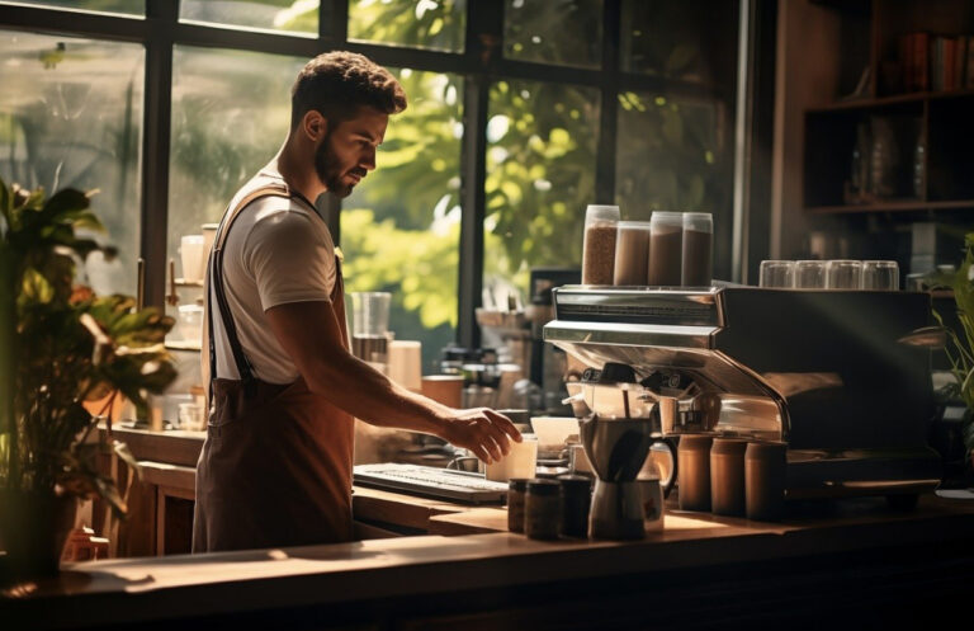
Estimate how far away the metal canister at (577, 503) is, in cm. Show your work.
Endpoints: (576, 475), (576, 538)
Actual span: about 10.4 cm
Span in the image = 538 - 475 = 63 px
Focal length: about 1420 px
Distance from the camera = focal length * actual span / span in the image = 1420 * 10.4 / 63 = 234.4 cm
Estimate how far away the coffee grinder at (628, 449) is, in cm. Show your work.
Endpoints: (622, 363), (637, 539)
Actual span: about 29.4 cm
Span in the image = sqrt((637 - 622)^2 + (539 - 363)^2) = 177 px
Distance from the camera = focal length * actual span / span in the image = 1420 * 29.4 / 177 = 235.9 cm
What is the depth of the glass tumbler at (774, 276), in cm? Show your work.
Endpoints: (758, 274), (793, 274)
Actual span: about 7.7 cm
Span in the image = 793 - 758 = 35 px
Distance from the camera = focal length * actual span / span in the image = 1420 * 7.7 / 35 = 312.4 cm
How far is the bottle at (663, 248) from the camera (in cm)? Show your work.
Endpoints: (666, 211), (664, 286)
Actual span: about 15.6 cm
Span in the image = sqrt((666 - 664)^2 + (286 - 211)^2) = 75 px
Distance from the camera = focal length * actual span / span in the image = 1420 * 15.6 / 75 = 295.4 cm
